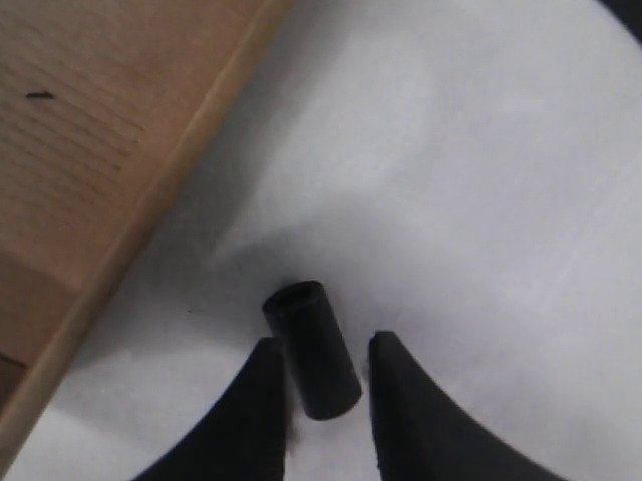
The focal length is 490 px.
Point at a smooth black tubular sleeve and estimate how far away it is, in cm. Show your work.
Pixel: (309, 341)
Opposite edges: (288, 286), (340, 415)
Size in the image = sqrt((340 - 288)**2 + (415 - 286)**2) = 139 px
Physical size ~ 3.2 cm
Depth = focal length * physical size / size in the image = 490 * 3.2 / 139 = 11.3 cm
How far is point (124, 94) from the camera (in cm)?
9.6
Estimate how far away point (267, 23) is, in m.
0.099
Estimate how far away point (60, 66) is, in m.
0.093
